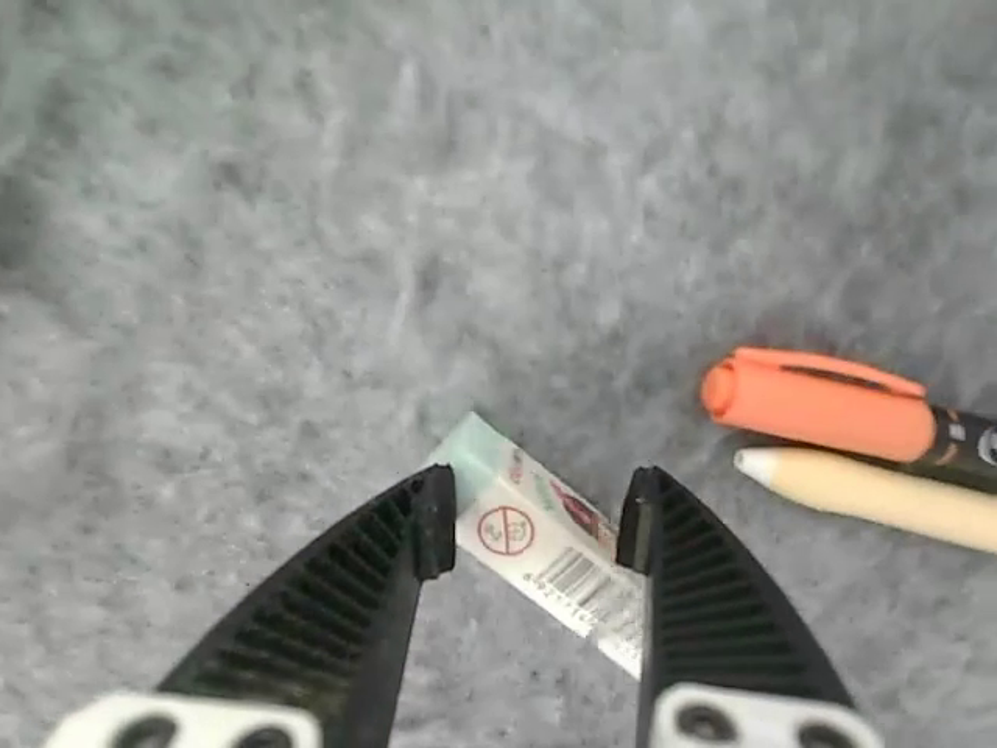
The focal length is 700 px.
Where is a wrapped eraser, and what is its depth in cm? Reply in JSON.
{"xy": [546, 552], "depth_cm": 12.7}
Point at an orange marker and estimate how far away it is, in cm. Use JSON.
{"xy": [818, 405], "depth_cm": 12.4}
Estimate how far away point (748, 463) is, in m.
0.133
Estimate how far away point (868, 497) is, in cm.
13.1
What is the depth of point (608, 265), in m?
0.124
